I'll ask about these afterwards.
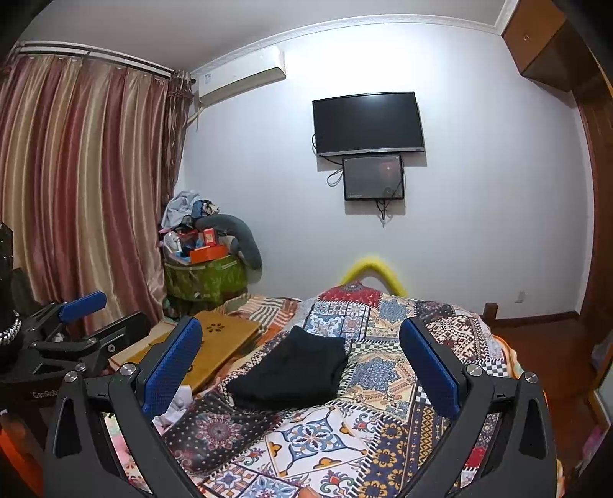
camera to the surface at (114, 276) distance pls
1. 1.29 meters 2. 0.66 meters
1

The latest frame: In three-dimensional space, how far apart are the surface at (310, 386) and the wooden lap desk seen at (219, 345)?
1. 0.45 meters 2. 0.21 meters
1

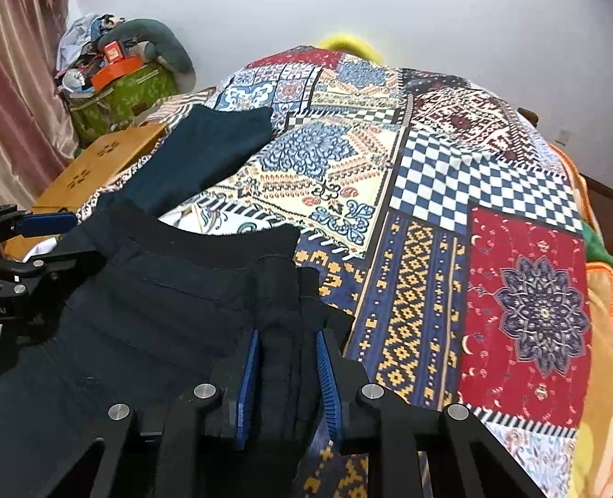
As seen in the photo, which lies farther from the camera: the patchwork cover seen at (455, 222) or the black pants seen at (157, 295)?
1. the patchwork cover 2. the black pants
1

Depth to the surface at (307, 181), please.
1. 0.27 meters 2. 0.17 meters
1

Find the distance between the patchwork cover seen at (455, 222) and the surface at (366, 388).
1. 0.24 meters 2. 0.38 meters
1

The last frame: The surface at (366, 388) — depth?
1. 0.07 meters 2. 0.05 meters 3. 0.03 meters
1

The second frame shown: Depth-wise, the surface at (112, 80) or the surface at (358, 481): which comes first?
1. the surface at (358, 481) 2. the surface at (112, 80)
1

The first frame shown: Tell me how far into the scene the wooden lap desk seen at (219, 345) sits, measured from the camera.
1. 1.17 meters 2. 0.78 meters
2

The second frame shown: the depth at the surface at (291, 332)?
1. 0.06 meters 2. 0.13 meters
2

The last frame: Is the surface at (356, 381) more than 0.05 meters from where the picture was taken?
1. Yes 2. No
1

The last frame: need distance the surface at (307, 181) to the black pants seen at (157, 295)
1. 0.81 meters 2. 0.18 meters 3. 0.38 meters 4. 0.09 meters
2

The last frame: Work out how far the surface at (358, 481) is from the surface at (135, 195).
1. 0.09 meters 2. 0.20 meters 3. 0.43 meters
3

